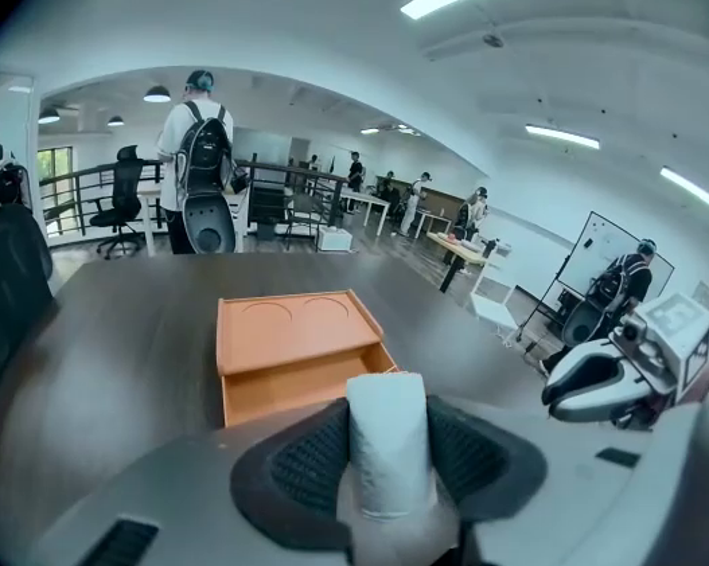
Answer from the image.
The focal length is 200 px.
1. Depth of the surface at (400, 473) from the viewer?
I'd say 7.8cm.
2. the surface at (272, 217) or the surface at (472, 319) nearer to camera
I'd say the surface at (472, 319).
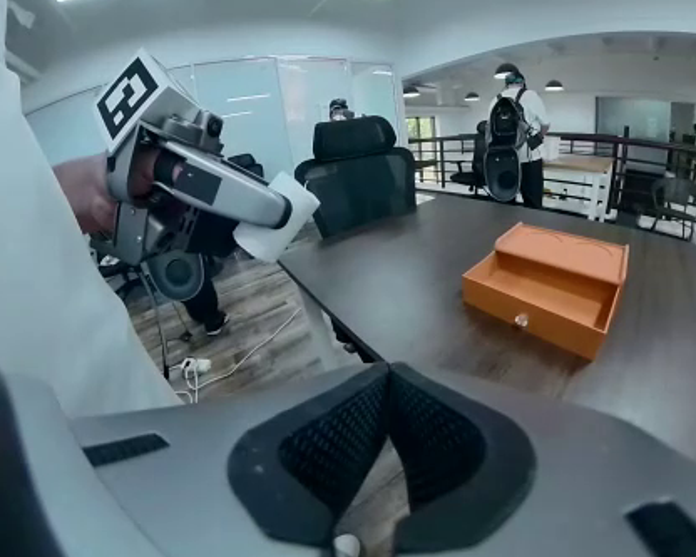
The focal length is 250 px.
3. Depth of the surface at (325, 30) from the viewer?
I'd say 272.9cm.
4. the surface at (158, 148) or the surface at (171, 353) nearer to camera
I'd say the surface at (158, 148).
